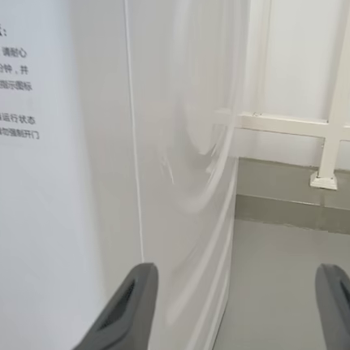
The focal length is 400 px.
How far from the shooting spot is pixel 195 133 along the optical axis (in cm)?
37.8

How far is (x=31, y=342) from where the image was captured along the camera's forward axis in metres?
0.254

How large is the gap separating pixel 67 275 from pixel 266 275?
714 millimetres

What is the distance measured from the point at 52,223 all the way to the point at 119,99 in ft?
0.236

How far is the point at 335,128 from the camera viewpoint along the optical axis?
1.063 meters

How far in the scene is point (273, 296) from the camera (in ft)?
2.610

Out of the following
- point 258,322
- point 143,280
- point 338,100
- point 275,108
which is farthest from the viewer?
point 275,108

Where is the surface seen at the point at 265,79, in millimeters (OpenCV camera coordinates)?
(262, -270, 1190)

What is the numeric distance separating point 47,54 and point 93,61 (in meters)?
0.021

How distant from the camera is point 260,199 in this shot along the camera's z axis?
3.528 ft

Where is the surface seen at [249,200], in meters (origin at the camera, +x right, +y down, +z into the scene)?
(0.202, 0.070, 1.085)

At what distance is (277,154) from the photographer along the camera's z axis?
1232 millimetres

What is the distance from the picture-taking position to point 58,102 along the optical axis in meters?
0.185

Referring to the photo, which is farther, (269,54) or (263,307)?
(269,54)

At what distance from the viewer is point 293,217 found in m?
1.062

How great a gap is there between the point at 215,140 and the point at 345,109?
0.712 m

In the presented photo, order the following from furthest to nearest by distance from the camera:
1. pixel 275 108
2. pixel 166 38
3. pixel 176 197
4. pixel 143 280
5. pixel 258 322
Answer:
pixel 275 108, pixel 258 322, pixel 176 197, pixel 166 38, pixel 143 280

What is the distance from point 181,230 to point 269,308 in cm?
48.8

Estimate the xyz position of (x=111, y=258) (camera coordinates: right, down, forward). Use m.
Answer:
(-0.037, 0.048, 0.227)

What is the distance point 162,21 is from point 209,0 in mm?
121

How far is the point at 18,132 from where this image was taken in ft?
0.642

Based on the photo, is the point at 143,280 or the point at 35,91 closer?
the point at 143,280

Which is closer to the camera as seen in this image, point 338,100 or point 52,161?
point 52,161
